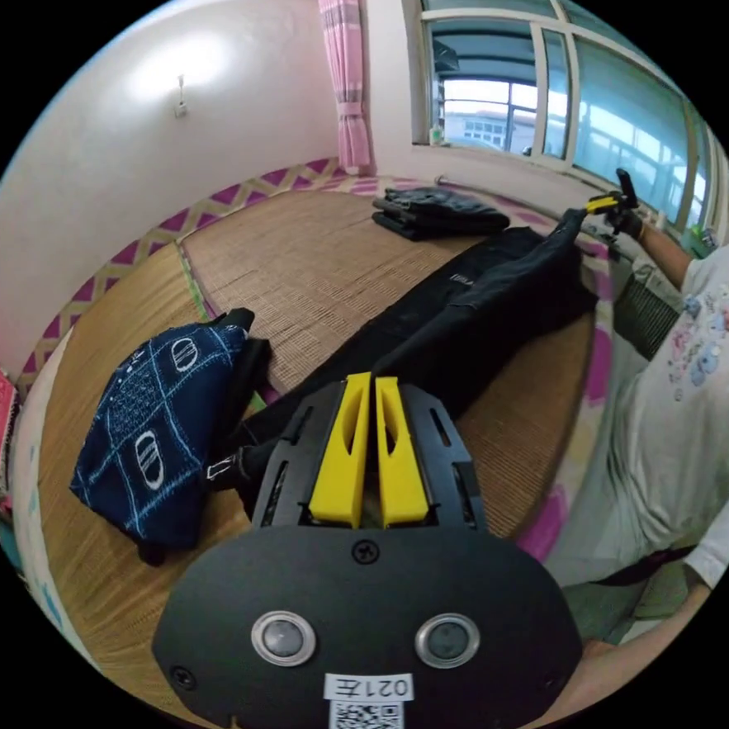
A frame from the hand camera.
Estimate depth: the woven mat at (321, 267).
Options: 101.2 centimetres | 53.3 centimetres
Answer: 53.3 centimetres
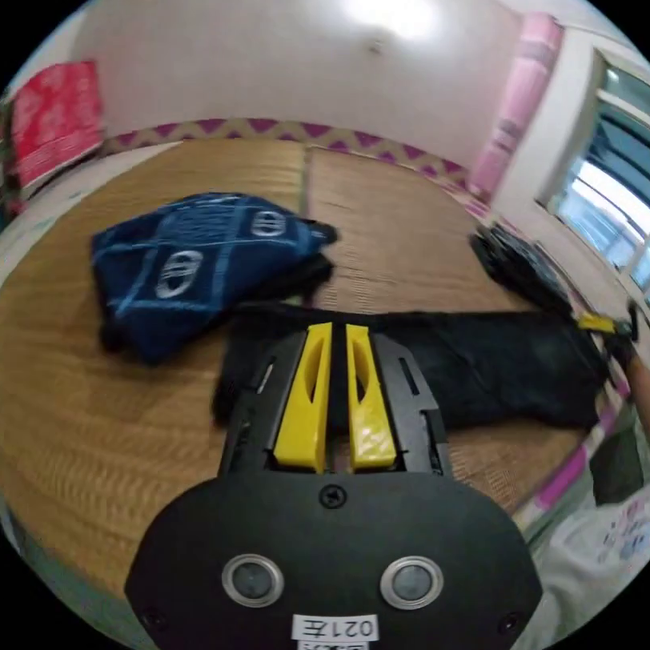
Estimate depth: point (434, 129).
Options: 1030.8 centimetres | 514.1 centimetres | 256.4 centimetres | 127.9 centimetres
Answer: 127.9 centimetres
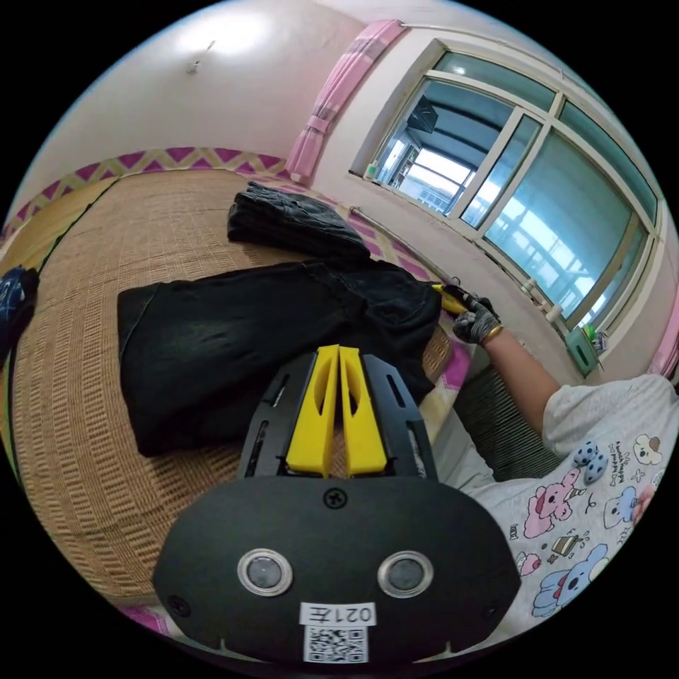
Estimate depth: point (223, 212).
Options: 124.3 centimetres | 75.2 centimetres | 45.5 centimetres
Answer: 45.5 centimetres
